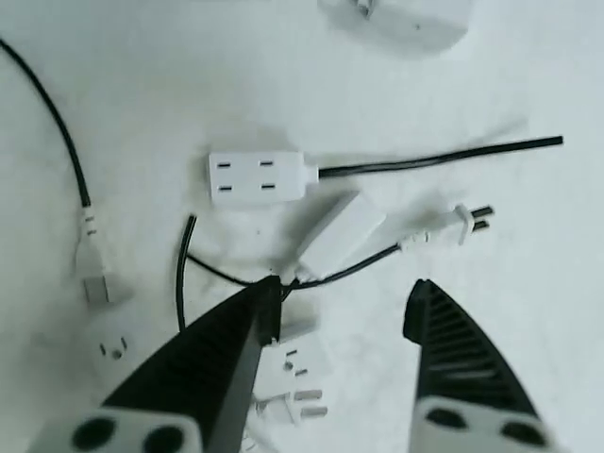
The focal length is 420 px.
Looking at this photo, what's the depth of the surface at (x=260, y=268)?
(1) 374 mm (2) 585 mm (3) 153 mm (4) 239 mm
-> 4
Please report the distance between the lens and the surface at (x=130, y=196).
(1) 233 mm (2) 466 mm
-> 1
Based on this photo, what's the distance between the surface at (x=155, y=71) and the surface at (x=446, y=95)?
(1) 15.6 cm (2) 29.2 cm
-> 1
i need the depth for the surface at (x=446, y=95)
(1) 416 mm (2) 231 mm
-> 2
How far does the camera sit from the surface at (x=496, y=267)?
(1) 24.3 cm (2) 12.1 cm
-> 1
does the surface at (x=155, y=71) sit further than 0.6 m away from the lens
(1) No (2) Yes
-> 1
